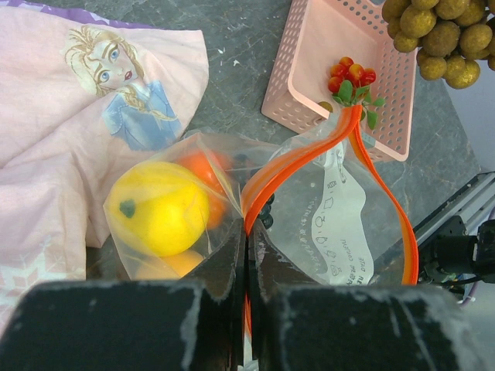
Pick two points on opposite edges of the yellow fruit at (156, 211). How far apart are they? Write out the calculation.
Physical span ≈ 8.0 cm
Endpoints: (139, 250), (177, 165)
Apparent span = √((177 - 139)² + (250 - 165)²) = 93 px
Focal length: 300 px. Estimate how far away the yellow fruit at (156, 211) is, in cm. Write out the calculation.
Distance from the camera = focal length · physical span / apparent span = 300 · 8.0 / 93 = 25.8 cm
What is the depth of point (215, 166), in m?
0.301
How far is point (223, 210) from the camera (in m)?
0.283
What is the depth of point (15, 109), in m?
0.271
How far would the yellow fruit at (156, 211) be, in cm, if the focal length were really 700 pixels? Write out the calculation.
Distance from the camera = focal length · physical span / apparent span = 700 · 8.0 / 93 = 60.2 cm
